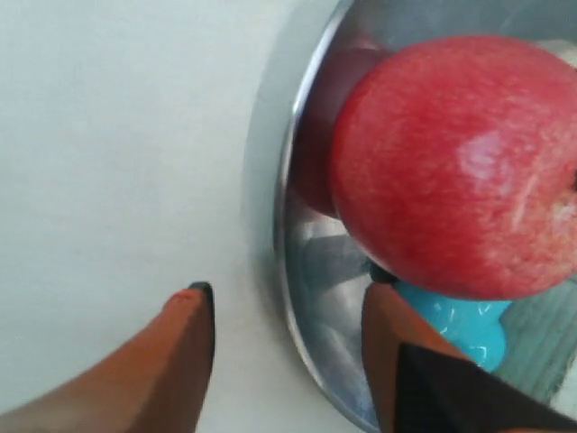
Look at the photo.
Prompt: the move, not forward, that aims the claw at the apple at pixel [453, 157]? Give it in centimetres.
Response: Aiming the tool tip at the apple at pixel [453, 157] without moving forward requires 3.8cm to the right and 4.3cm up.

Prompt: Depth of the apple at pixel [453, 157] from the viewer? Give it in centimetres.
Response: The apple at pixel [453, 157] sits 10.6cm from the camera.

